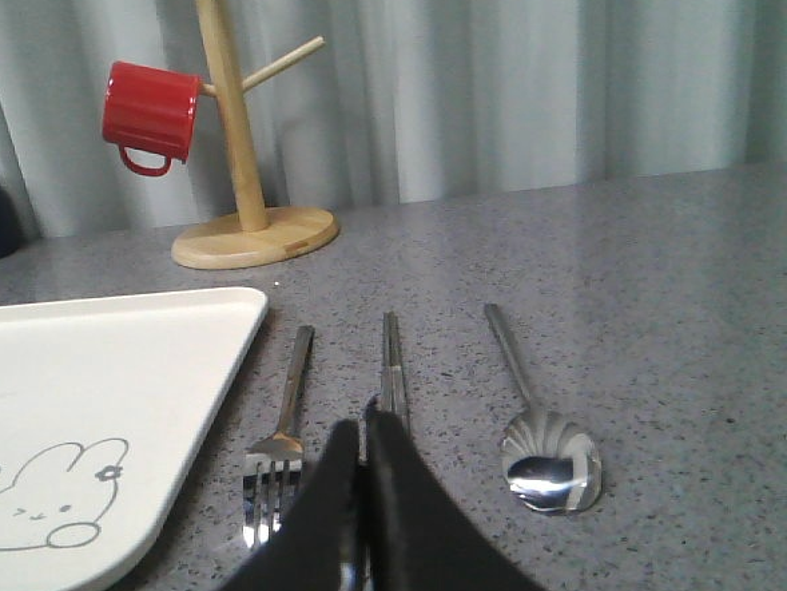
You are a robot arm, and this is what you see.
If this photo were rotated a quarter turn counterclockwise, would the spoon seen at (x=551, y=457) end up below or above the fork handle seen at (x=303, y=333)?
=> above
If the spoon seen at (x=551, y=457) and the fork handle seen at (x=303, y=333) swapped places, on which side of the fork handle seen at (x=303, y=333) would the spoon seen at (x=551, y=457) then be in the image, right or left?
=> left
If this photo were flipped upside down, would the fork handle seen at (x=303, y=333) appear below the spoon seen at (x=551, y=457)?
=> yes
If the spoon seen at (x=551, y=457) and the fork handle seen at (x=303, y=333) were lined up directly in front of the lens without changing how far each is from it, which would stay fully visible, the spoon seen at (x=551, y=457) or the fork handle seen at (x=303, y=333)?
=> the spoon
